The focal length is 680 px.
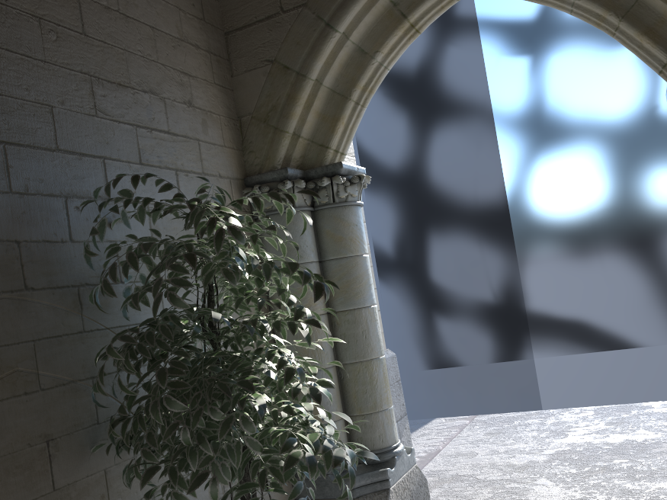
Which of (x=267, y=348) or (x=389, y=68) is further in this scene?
(x=389, y=68)

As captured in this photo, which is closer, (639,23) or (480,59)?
(639,23)

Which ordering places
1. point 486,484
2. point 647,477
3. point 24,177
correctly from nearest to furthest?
point 24,177
point 647,477
point 486,484

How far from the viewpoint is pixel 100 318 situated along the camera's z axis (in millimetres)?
2059

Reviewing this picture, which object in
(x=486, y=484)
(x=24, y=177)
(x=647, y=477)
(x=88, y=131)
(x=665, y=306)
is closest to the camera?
(x=24, y=177)

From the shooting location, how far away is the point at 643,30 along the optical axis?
2455 mm

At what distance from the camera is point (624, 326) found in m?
4.05

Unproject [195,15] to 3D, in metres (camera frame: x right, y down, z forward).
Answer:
(-0.57, -0.97, 2.85)

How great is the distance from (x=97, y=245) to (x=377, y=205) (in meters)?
2.93

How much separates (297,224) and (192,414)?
1399 mm

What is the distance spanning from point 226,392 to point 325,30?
1.77m

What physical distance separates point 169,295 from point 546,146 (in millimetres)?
3222

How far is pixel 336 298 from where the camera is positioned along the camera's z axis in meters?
2.95

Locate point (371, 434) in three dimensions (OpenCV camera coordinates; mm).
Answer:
(166, 805, 2904)

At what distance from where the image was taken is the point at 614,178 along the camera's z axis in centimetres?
408

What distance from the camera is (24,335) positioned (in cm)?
180

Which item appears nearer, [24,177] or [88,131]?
[24,177]

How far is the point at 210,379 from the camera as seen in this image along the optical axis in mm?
1657

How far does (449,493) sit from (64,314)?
247cm

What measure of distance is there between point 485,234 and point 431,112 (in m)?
0.90

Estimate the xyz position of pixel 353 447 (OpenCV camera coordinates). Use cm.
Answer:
(6, 62, 209)

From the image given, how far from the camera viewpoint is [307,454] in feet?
5.36

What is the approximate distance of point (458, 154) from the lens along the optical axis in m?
4.49
